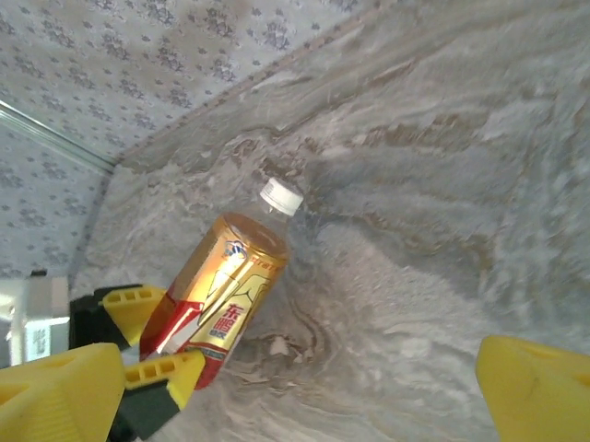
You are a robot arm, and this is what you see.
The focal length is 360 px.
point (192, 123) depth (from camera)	66.8 centimeters
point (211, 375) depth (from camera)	28.5 centimeters
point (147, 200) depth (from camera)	64.8 centimeters
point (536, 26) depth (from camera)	32.3 centimeters
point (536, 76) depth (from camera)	30.3 centimeters
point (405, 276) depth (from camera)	30.0 centimeters
